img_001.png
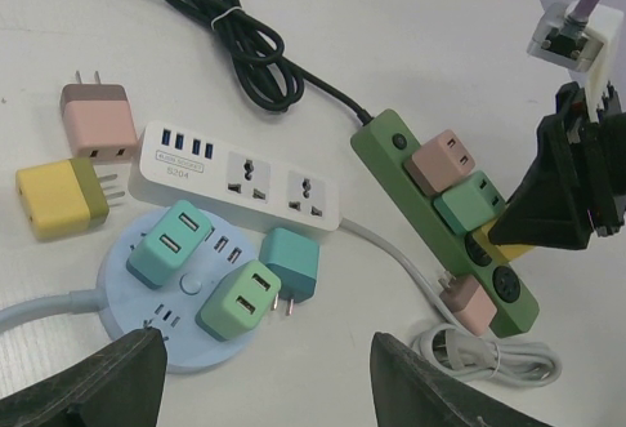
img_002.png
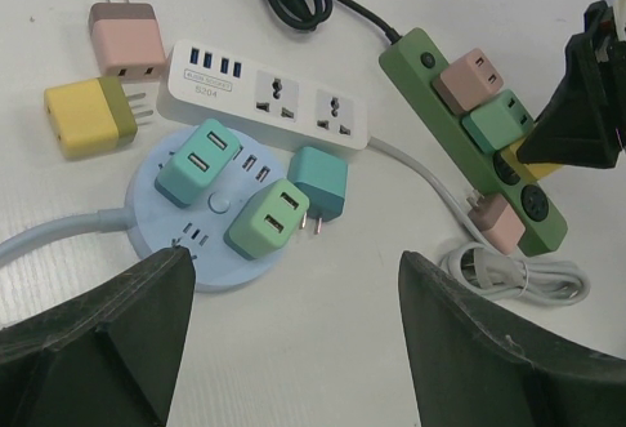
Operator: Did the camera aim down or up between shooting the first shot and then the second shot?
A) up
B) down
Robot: B) down
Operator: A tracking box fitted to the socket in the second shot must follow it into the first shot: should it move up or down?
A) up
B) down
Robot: B) down
